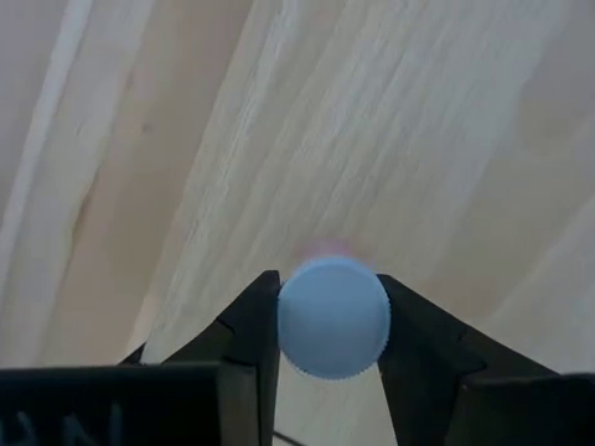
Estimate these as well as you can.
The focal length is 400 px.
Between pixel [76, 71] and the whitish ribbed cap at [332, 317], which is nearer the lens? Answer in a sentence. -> In the comparison between the whitish ribbed cap at [332, 317] and pixel [76, 71], the closer to the camera is the whitish ribbed cap at [332, 317].
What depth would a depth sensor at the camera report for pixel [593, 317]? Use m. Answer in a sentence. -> From the viewpoint of this photo, pixel [593, 317] is 0.142 metres away.
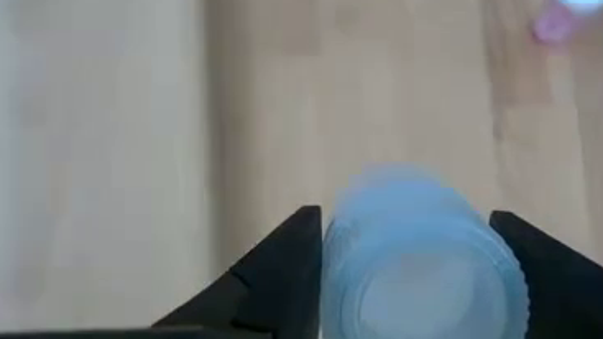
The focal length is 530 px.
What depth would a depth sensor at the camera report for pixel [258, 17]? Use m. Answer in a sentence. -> From the viewpoint of this photo, pixel [258, 17] is 0.316 metres away.
